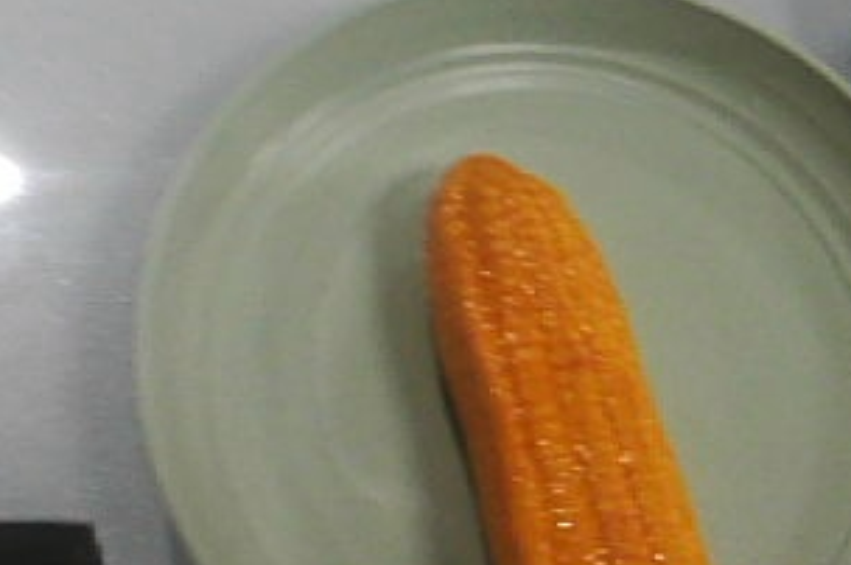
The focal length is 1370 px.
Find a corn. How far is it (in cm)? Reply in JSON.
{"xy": [575, 448], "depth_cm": 28.2}
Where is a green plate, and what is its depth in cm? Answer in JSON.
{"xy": [270, 155], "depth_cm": 32.3}
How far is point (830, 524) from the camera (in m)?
0.319
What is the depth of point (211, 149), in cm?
30.8
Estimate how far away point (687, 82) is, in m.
0.358
